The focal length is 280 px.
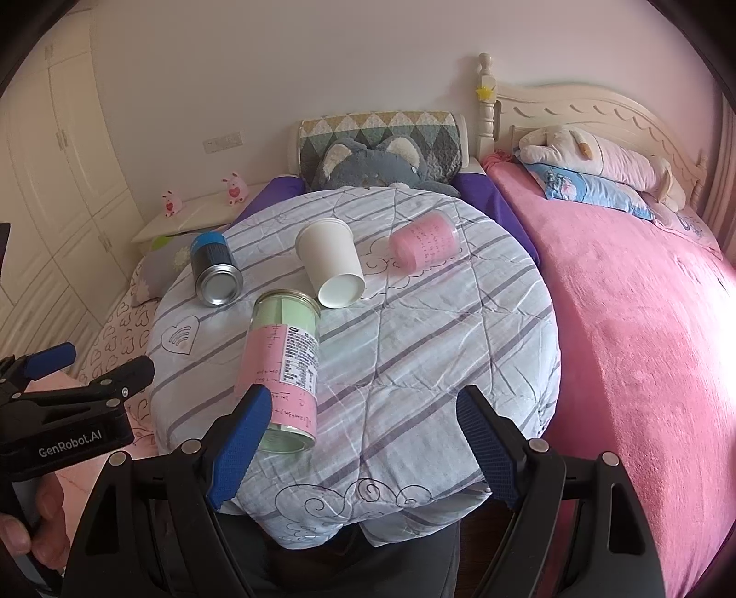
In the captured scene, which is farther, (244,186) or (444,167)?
(244,186)

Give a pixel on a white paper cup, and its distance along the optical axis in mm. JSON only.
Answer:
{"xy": [330, 262], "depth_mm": 293}

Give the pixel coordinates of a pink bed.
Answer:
[644, 322]

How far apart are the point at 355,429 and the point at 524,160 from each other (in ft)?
3.90

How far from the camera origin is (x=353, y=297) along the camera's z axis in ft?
1.03

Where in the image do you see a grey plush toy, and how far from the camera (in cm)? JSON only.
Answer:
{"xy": [368, 166], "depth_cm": 91.3}

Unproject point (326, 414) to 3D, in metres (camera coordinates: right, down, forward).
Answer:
(-0.030, 0.083, 0.228)

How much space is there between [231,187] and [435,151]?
951 mm

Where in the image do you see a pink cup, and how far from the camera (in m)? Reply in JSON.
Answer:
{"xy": [426, 242], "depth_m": 0.308}

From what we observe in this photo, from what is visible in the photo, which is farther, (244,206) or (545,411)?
(244,206)

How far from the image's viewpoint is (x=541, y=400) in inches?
8.95

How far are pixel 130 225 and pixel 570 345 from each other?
7.953 feet

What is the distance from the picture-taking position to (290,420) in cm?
17.4

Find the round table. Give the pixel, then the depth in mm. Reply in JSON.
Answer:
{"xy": [437, 331], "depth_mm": 275}

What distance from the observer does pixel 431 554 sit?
10.09 inches

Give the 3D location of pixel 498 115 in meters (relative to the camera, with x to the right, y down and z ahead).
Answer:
(0.597, -0.878, 0.909)

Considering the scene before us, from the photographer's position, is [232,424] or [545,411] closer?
[232,424]

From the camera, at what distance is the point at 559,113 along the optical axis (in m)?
0.80

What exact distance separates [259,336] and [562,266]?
0.67 m

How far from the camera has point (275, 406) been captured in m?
0.17

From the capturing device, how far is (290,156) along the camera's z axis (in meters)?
1.05

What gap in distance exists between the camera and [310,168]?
1051 mm
